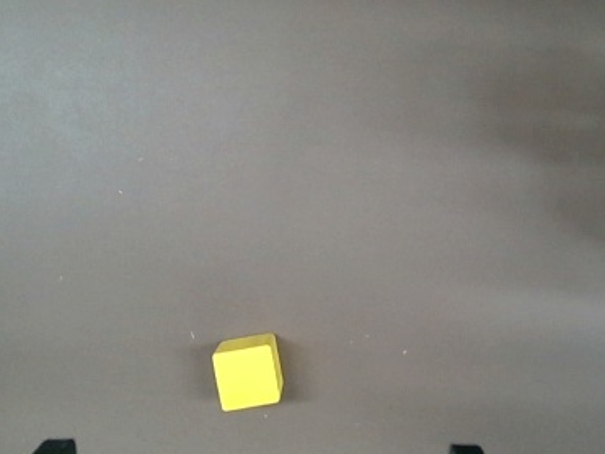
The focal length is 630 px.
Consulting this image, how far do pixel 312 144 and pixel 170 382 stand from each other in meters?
0.249

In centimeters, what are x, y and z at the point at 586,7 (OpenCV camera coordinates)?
(24.5, -19.0, 54.0)

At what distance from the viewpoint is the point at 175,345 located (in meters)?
0.570

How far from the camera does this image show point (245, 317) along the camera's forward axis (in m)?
0.566

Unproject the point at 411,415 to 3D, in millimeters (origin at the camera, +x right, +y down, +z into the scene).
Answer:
(98, 169, 565)

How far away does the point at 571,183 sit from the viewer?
21.58 inches

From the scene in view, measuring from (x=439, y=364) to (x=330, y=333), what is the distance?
0.101 metres

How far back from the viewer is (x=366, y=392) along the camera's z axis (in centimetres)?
56.5

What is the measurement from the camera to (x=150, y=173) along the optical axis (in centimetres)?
56.2

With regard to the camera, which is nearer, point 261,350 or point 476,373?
point 261,350

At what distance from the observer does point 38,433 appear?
22.81 inches

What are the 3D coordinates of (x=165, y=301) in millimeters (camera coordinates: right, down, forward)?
(-123, 67, 568)

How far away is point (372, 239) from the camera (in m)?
0.558

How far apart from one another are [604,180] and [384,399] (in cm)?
27.4

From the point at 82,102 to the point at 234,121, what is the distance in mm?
136

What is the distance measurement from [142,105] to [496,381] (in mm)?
399

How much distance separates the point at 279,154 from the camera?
0.557m

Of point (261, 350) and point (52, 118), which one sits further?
point (52, 118)

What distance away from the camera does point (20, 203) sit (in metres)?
0.569

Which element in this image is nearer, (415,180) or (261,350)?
(261,350)

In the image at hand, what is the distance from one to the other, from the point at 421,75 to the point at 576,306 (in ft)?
0.803
